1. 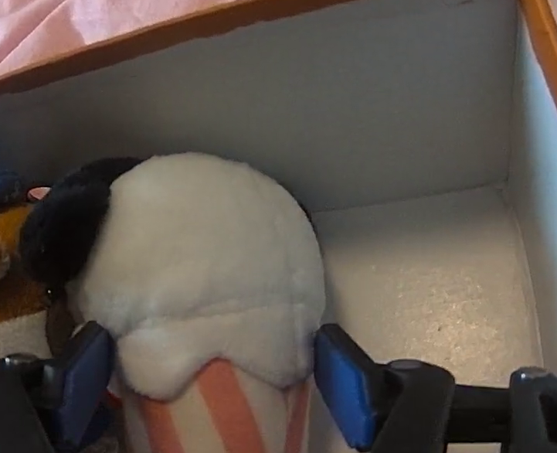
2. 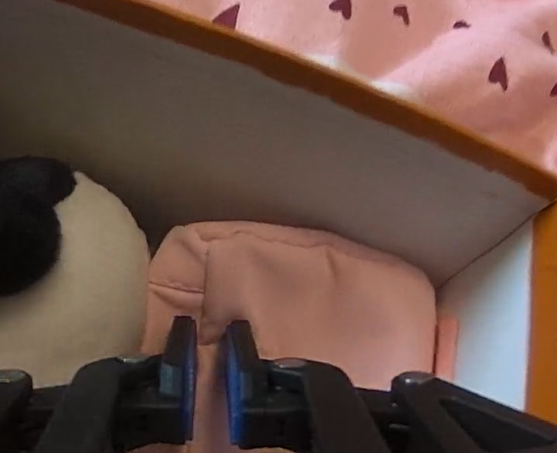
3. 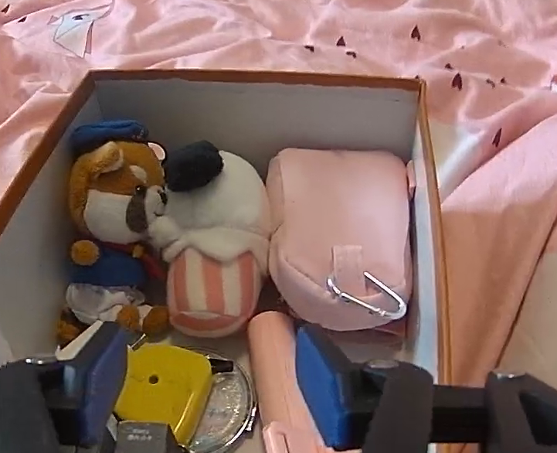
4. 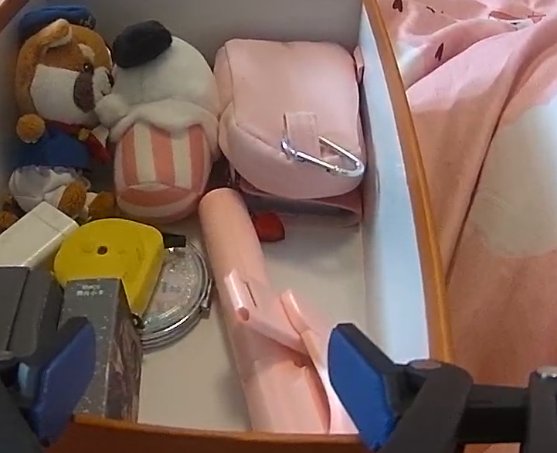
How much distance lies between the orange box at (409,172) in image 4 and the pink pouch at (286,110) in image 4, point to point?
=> Around 4.6 in
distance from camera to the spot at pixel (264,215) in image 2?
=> Around 6.2 in
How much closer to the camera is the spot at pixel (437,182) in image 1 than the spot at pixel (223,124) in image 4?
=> 4.1 in
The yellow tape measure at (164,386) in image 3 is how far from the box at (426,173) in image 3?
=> Around 7.0 in
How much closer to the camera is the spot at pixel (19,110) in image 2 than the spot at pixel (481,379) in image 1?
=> 1.8 in
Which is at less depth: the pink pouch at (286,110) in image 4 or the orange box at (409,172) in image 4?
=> The orange box
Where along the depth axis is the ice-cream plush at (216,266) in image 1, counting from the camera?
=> Around 5.5 in
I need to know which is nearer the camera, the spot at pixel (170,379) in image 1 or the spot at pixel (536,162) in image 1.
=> The spot at pixel (170,379) in image 1
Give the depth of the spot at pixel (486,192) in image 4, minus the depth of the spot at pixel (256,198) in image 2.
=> 5.4 in
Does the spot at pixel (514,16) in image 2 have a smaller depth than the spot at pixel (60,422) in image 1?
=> No
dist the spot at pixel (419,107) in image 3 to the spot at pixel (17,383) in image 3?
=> Around 11.7 in
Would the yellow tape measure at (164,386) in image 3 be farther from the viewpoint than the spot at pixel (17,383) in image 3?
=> Yes
